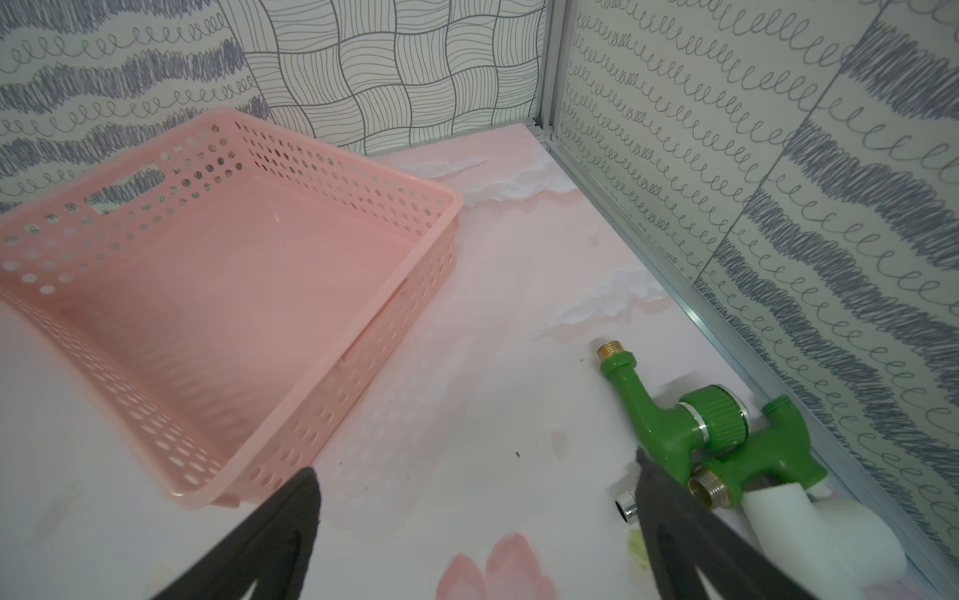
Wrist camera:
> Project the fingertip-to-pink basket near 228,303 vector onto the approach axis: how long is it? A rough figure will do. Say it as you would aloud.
Twenty-three centimetres
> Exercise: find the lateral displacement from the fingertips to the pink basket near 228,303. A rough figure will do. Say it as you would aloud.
Left by twenty-five centimetres
